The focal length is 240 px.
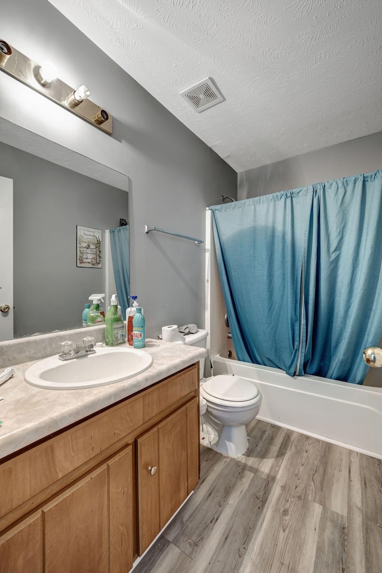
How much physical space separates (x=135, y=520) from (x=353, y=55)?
240cm

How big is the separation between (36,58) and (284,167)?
2.16m

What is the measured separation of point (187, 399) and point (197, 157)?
195 centimetres

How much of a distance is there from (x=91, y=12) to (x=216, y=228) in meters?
1.55

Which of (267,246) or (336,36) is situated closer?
(336,36)

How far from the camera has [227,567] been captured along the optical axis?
98 cm

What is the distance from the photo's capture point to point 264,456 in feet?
5.21

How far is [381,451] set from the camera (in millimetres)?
1566

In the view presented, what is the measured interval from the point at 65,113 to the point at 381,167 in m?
2.36

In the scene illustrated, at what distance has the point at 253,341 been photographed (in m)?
2.17

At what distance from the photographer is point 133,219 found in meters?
1.52

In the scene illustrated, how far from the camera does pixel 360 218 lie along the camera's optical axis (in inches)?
67.4

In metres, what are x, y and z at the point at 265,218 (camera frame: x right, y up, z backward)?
(0.64, 0.58, -2.06)

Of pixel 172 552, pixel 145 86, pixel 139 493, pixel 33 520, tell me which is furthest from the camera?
pixel 145 86

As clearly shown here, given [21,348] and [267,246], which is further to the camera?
[267,246]

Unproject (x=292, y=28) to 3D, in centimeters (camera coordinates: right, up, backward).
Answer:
(50, 126, -118)

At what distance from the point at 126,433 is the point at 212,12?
1.82 metres

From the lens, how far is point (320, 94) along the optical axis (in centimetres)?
158

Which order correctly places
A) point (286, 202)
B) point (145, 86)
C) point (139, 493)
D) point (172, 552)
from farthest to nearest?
point (286, 202) > point (145, 86) > point (172, 552) > point (139, 493)

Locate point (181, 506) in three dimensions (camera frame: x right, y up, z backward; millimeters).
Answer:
(-47, -1119, -1229)

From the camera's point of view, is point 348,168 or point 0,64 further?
point 348,168

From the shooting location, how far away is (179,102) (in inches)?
66.1

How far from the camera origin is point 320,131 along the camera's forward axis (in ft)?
6.50
